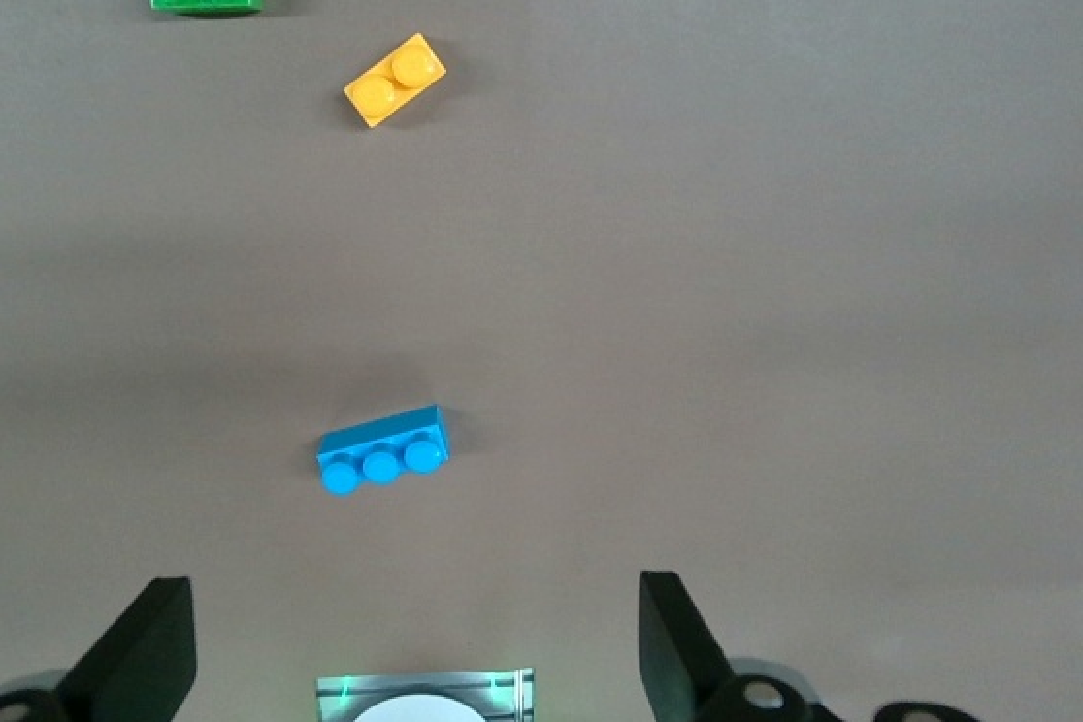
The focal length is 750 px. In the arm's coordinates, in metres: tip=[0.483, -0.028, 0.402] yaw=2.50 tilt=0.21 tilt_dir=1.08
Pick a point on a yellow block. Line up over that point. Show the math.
Yellow block: at (412, 66)
Going straight down, the gripper lands at: (433, 224)
Gap right in the image ≈ -0.009 m
Gap up in the image ≈ 0.112 m
Image right, in the arm's axes = (cos(yaw), sin(yaw)) = (cos(2.50), sin(2.50)) = (-0.801, 0.598)
Image up, in the arm's axes = (-sin(yaw), cos(yaw)) = (-0.598, -0.801)
Move = gap right × image right + gap up × image up = -0.009 × (-0.801, 0.598) + 0.112 × (-0.598, -0.801) = (-0.060, -0.095) m
Target = tip + move = (0.483, -0.028) + (-0.060, -0.095) = (0.423, -0.123) m
Distance to move = √((-0.060)² + (-0.095)²) = 0.112 m
Lined up to begin with (within 0.02 m)? 0.112 ≥ 0.02, so no
